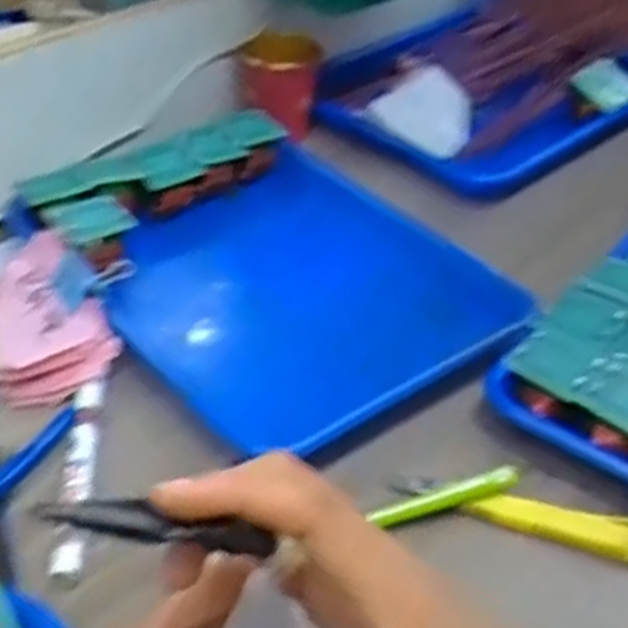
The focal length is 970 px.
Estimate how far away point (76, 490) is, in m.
0.516
